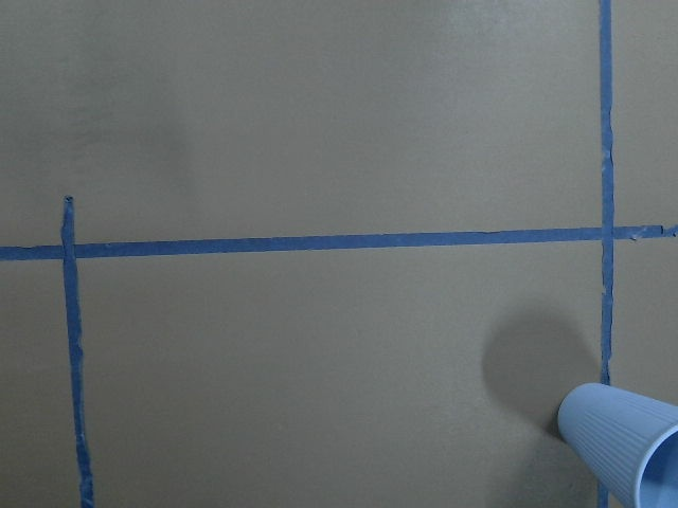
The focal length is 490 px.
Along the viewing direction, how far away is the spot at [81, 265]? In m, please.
approximately 0.343 meters
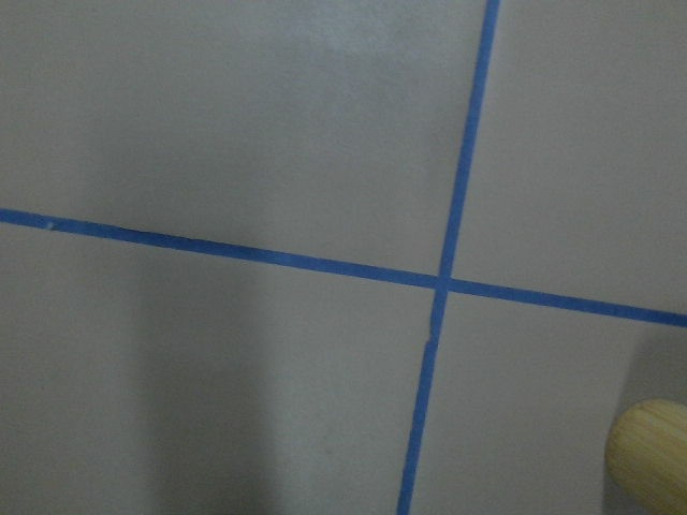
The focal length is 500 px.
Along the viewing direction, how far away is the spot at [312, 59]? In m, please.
approximately 0.359 meters
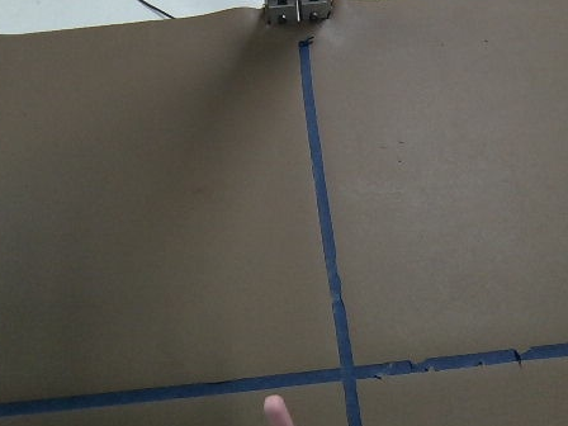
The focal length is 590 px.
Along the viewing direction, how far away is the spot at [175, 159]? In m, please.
approximately 0.544 meters
